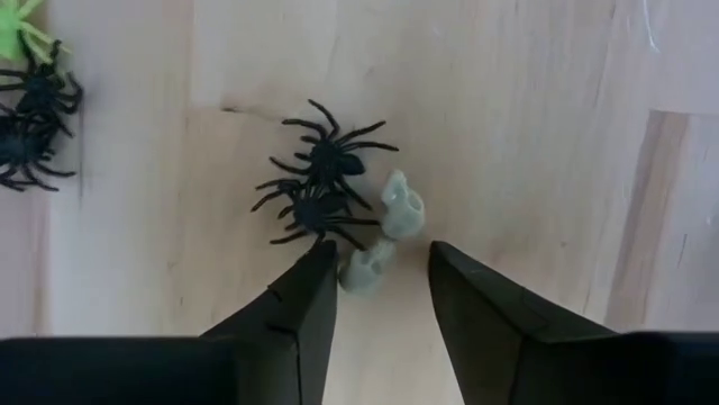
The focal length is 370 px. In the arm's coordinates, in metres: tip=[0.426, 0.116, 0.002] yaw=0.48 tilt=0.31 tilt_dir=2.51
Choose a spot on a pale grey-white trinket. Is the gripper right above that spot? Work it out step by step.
Pale grey-white trinket: at (366, 268)
Going straight down, the gripper lands at: (392, 261)
Error right in the picture ≈ -0.007 m
Error up in the picture ≈ -0.002 m
Picture right, in the arm's axes = (cos(yaw), sin(yaw)) = (cos(0.48), sin(0.48)) = (0.887, 0.462)
Picture up, in the arm's axes = (-sin(yaw), cos(yaw)) = (-0.462, 0.887)
Move = error right × picture right + error up × picture up = -0.007 × (0.887, 0.462) + (-0.002) × (-0.462, 0.887) = (-0.005, -0.005) m
Goal = tip + move = (0.426, 0.116) + (-0.005, -0.005) = (0.421, 0.111) m
Distance to move = √((-0.005)² + (-0.005)²) = 0.007 m
Lined up (within 0.02 m)? 0.007 < 0.02, so yes
